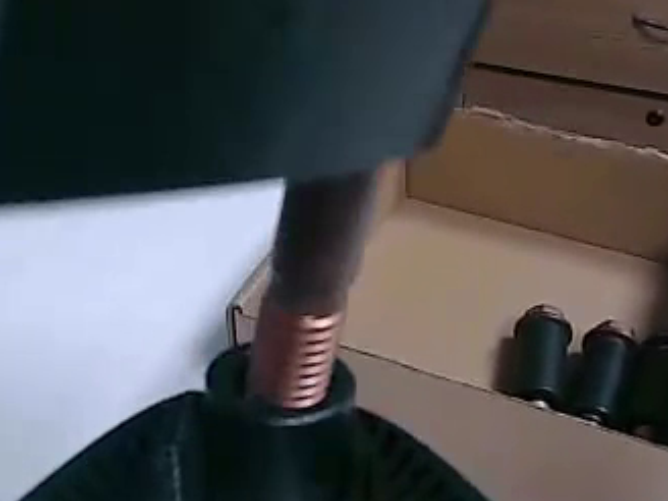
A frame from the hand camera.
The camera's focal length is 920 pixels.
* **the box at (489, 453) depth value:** 11.3 inches
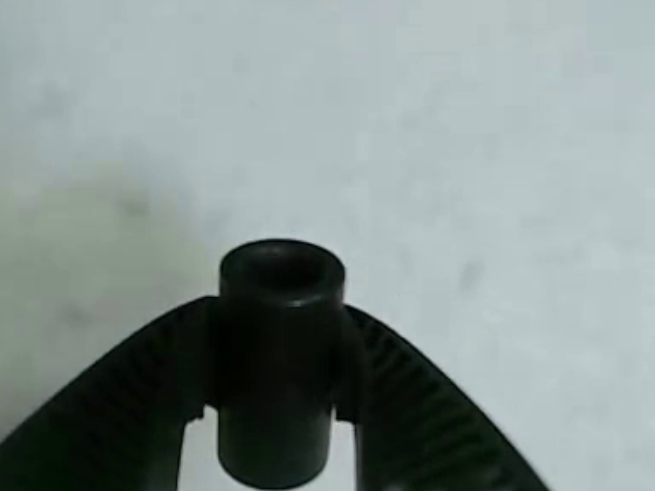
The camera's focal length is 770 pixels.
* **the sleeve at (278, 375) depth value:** 4.8 inches
